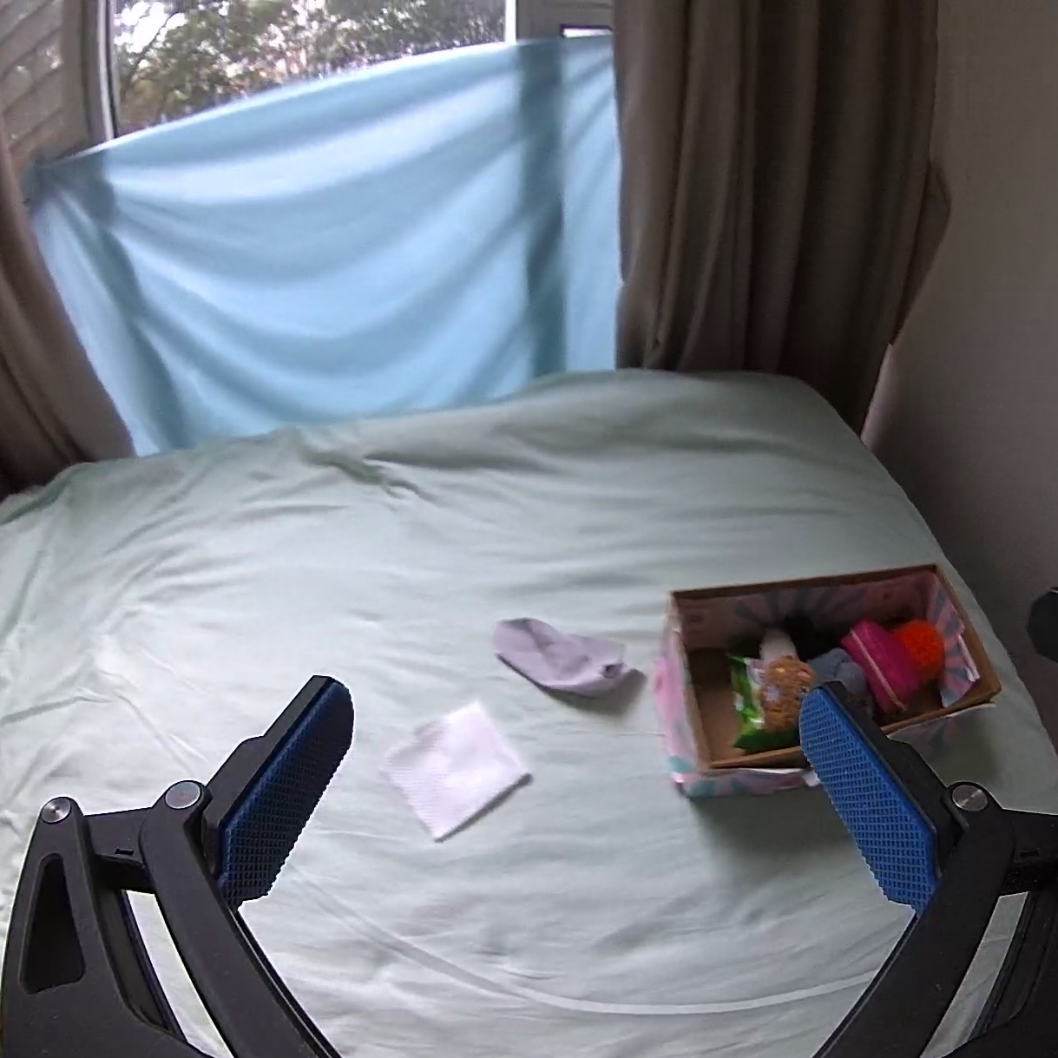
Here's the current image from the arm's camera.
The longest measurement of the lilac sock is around 0.149 m.
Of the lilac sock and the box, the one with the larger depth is the lilac sock.
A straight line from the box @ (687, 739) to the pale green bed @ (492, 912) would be 0.230 m long.
